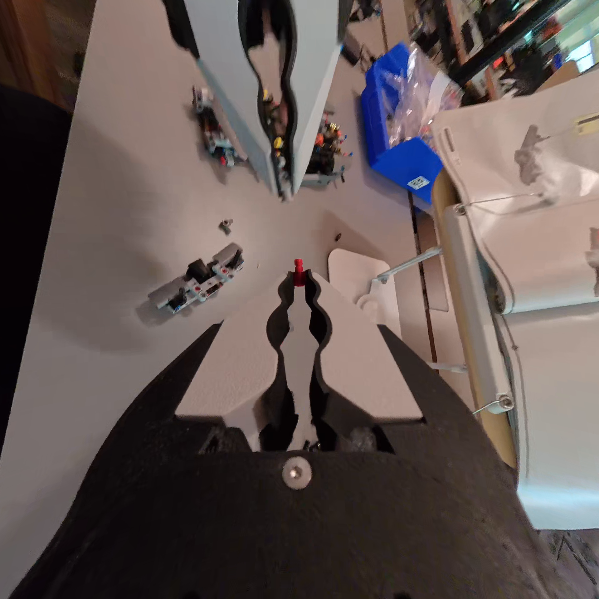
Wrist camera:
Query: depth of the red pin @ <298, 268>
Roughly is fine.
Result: 14 centimetres
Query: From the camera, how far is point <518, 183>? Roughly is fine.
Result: 26 centimetres
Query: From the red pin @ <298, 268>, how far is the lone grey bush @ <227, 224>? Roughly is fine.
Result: 18 centimetres
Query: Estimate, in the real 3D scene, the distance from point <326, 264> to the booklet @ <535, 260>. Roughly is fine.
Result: 23 centimetres
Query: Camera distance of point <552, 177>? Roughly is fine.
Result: 26 centimetres
